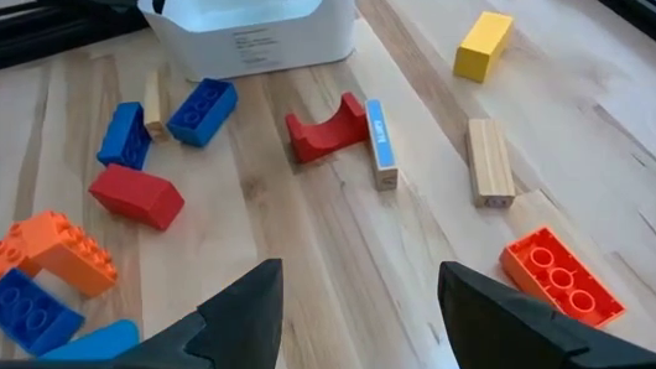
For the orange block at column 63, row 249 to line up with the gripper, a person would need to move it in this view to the right.
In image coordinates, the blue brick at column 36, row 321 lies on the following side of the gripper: left.
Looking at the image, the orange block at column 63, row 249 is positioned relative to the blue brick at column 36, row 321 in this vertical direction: up.
